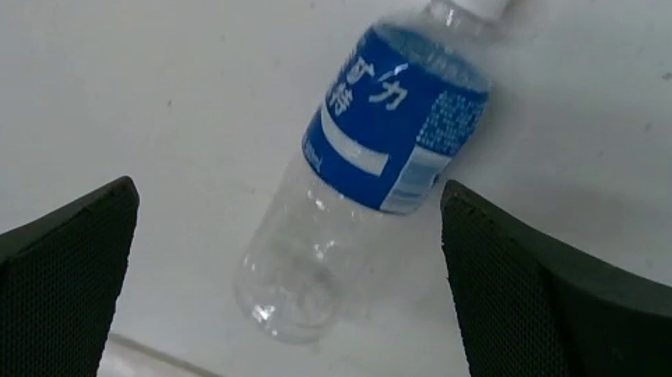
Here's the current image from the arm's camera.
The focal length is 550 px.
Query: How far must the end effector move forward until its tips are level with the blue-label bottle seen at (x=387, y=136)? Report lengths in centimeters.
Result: 5.3
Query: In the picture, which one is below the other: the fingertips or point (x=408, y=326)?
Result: point (x=408, y=326)
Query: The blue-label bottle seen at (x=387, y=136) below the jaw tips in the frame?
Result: no
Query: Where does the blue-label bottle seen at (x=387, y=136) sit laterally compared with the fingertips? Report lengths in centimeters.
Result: 3.6 right
